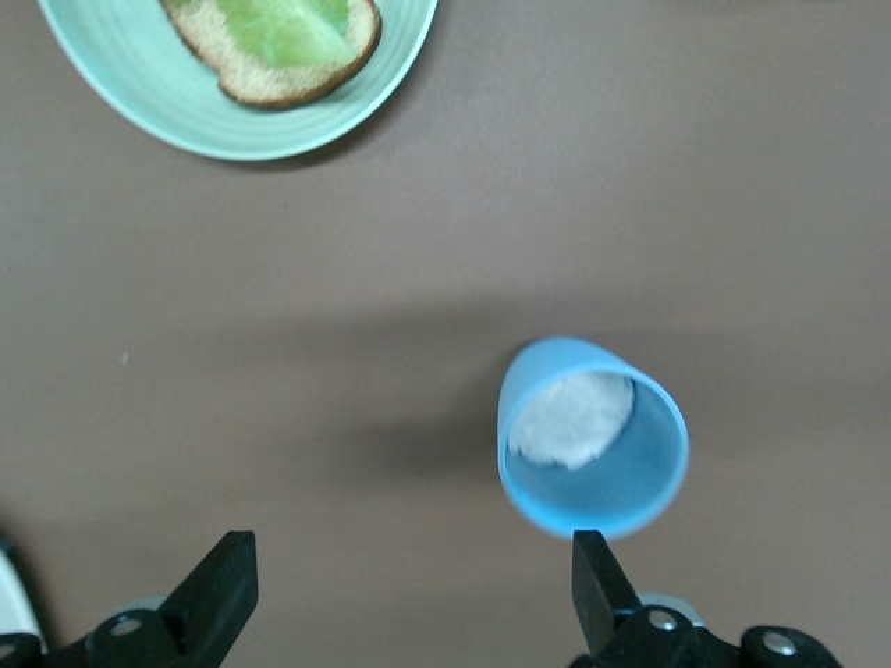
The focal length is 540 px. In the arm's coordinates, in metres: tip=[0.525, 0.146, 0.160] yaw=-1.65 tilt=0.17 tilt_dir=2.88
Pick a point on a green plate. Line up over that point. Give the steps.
Green plate: at (121, 45)
Where the gripper would land: (440, 372)
Error right in the image ~ -0.162 m
Error up in the image ~ 0.184 m
Image right, in the arm's axes = (cos(yaw), sin(yaw)) = (cos(-1.65), sin(-1.65)) = (-0.079, -0.997)
Image up, in the arm's axes = (-sin(yaw), cos(yaw)) = (0.997, -0.079)
Move = error right * image right + error up * image up = -0.162 * (-0.079, -0.997) + 0.184 * (0.997, -0.079) = (0.196, 0.147) m
New position = tip + move = (0.525, 0.146) + (0.196, 0.147) = (0.721, 0.293) m
Distance to move = sqrt(0.196**2 + 0.147**2) = 0.245 m
Lined up already (within 0.02 m)? 0.245 >= 0.02, so no
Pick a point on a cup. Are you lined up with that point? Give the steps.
Cup: at (620, 490)
Where the gripper would land: (440, 372)
Error right in the image ~ 0.091 m
Error up in the image ~ -0.040 m
Image right, in the arm's axes = (cos(yaw), sin(yaw)) = (cos(-1.65), sin(-1.65)) = (-0.079, -0.997)
Image up, in the arm's axes = (-sin(yaw), cos(yaw)) = (0.997, -0.079)
Move = error right * image right + error up * image up = 0.091 * (-0.079, -0.997) + (-0.040) * (0.997, -0.079) = (-0.047, -0.088) m
New position = tip + move = (0.525, 0.146) + (-0.047, -0.088) = (0.478, 0.058) m
Distance to move = sqrt((-0.047)**2 + (-0.088)**2) = 0.100 m
Lined up (within 0.02 m)? 0.100 >= 0.02, so no
